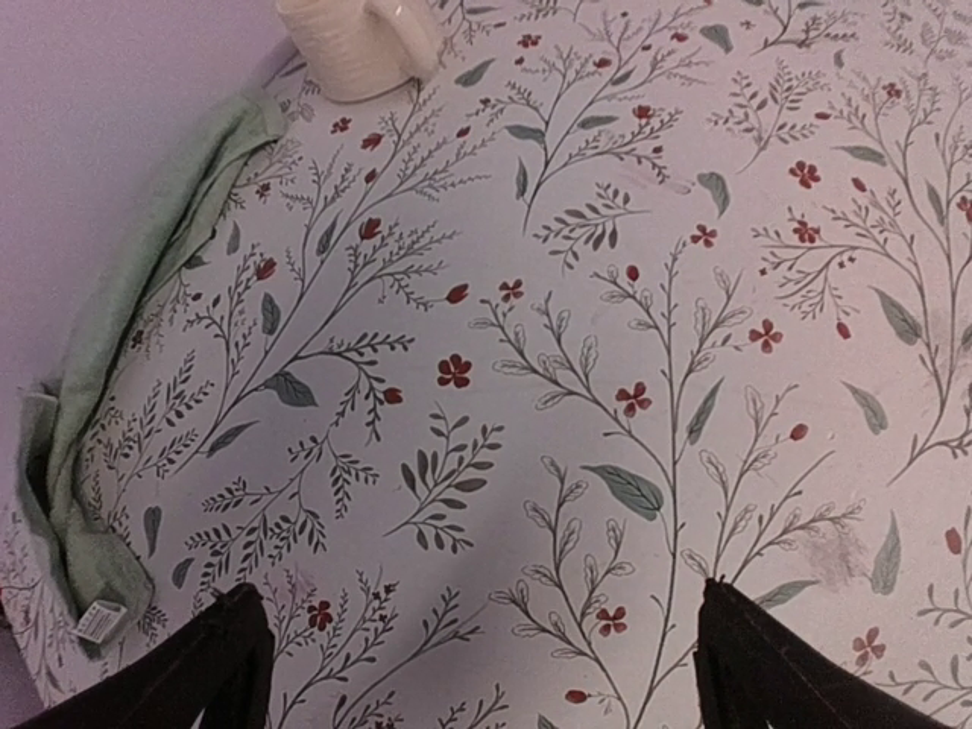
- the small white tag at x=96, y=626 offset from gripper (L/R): 22.2 centimetres left
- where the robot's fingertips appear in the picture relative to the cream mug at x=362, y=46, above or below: Below
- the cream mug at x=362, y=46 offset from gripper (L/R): 7.8 centimetres left
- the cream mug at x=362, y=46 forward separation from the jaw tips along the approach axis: 28.0 centimetres
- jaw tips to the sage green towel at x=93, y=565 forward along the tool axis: 9.9 centimetres
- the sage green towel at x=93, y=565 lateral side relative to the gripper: Left
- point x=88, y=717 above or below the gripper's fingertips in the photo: Below
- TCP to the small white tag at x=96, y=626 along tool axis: 6.3 centimetres
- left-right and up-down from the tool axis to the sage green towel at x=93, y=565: 24.1 centimetres left and 13.3 centimetres down
